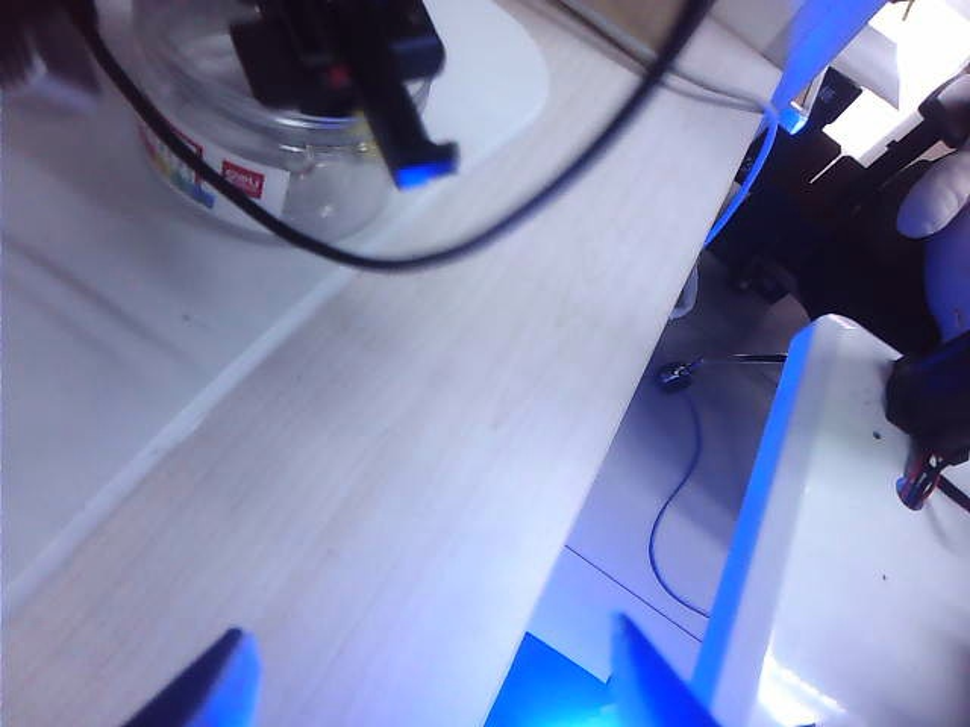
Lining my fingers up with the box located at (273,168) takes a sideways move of 7 cm left.
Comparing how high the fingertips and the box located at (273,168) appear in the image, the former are lower.
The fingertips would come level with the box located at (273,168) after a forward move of 17 cm.
